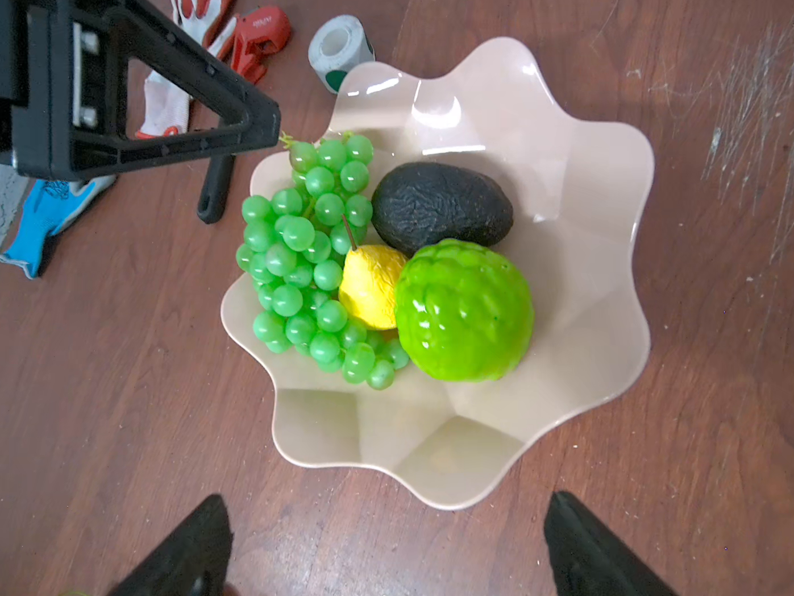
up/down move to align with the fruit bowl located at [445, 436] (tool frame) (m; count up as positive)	-0.072
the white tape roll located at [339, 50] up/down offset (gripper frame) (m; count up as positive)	0.117
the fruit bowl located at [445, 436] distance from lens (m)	0.211
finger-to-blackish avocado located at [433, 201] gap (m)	0.168
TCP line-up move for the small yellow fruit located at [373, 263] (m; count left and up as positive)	0.006, 0.001
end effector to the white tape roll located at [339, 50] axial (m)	0.326
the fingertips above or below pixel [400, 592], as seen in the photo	above
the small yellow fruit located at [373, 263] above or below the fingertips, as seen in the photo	above
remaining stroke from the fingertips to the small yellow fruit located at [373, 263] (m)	0.152
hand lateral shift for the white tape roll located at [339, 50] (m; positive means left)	0.038
